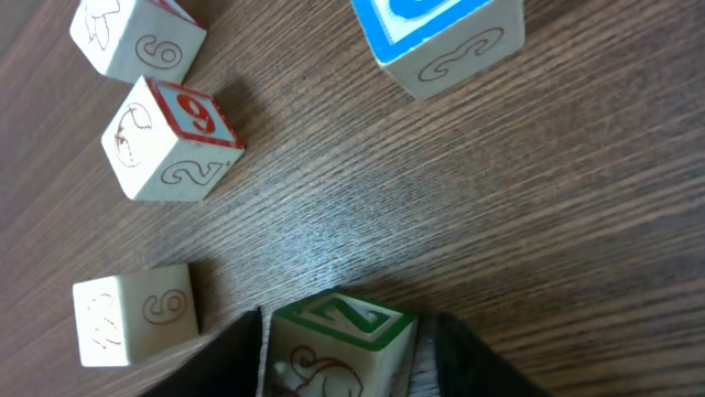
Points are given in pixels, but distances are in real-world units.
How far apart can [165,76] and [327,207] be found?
0.288ft

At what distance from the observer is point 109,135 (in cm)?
12.4

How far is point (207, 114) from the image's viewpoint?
0.130 meters

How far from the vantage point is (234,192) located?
5.39 inches

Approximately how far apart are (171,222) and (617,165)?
0.157 meters

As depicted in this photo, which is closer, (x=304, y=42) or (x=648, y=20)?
(x=648, y=20)

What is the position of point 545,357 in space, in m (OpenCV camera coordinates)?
(0.049, 0.040, 0.089)

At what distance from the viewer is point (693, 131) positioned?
0.076 meters

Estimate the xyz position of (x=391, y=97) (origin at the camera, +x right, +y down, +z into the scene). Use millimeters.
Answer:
(13, -30, 108)

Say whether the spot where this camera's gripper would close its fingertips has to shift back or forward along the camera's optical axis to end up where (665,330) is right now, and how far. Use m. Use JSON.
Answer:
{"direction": "back", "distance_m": 0.017}

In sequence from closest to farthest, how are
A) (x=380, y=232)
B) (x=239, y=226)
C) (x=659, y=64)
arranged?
(x=659, y=64) → (x=380, y=232) → (x=239, y=226)

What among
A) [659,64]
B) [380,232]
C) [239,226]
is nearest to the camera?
[659,64]

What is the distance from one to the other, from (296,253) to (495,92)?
0.261 ft

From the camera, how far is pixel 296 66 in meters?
0.124

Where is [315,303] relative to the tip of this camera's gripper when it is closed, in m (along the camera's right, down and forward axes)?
(-0.009, -0.005, 0.005)

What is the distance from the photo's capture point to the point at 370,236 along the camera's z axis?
111mm

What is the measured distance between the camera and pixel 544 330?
8.9 centimetres

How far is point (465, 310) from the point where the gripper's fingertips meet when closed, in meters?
0.033

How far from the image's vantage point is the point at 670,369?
7.8 centimetres

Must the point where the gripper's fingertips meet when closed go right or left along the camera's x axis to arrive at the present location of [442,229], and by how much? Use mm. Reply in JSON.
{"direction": "right", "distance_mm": 26}

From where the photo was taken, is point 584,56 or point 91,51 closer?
point 584,56

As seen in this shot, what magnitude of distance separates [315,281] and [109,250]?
0.391 feet

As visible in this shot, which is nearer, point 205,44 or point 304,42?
point 304,42

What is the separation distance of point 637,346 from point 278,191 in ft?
0.356

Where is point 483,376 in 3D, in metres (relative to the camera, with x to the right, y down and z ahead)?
(0.024, 0.032, 0.063)

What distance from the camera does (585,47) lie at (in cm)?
8.5

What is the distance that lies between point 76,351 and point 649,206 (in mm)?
251
